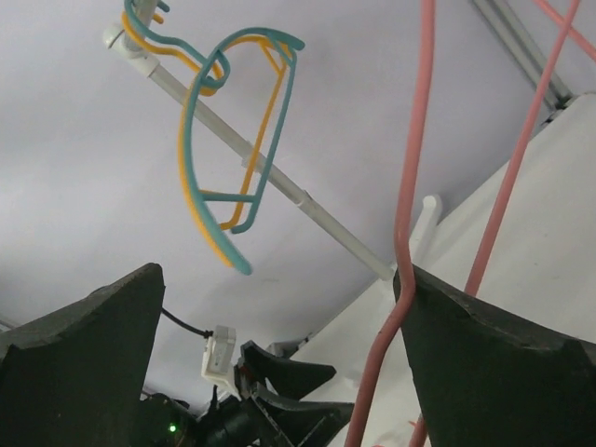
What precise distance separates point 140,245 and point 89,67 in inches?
12.67

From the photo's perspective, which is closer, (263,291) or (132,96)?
(132,96)

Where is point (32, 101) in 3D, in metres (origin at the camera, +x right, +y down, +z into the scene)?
(-0.428, -0.196, 0.625)

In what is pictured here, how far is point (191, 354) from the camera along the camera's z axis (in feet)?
2.91

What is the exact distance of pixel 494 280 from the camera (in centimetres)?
56.6

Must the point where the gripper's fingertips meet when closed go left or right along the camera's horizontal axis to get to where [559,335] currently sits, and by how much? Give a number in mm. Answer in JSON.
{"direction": "right", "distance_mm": 62}

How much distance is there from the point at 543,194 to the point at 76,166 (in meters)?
0.75

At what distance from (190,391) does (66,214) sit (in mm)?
496

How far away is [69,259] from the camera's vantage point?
0.75 m

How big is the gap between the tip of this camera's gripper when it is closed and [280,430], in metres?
0.33

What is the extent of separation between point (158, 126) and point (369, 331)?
0.50 meters

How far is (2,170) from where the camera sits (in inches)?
26.20

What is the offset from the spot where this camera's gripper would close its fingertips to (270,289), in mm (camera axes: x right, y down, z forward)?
(-51, 120, 688)

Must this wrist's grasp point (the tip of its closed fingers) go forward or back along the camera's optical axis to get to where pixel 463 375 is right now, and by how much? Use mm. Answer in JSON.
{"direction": "back", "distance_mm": 54}

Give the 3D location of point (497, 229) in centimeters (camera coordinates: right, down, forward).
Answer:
(29.7, 0.9, 60.7)

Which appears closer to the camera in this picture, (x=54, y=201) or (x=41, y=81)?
(x=41, y=81)

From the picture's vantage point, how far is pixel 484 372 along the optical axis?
0.278ft

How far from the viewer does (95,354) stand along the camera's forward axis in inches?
3.58

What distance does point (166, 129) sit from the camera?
671 mm

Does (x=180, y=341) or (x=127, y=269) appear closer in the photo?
(x=127, y=269)

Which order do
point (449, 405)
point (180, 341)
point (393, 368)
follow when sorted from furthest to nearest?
point (180, 341) → point (393, 368) → point (449, 405)

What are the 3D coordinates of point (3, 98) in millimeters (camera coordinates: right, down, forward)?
(-471, -200, 617)

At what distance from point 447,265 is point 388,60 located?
1.148ft

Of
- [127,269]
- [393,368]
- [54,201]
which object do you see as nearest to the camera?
[393,368]

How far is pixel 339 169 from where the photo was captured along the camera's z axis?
0.74 meters

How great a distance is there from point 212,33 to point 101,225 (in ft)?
1.30

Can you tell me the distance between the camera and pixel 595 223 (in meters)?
0.51
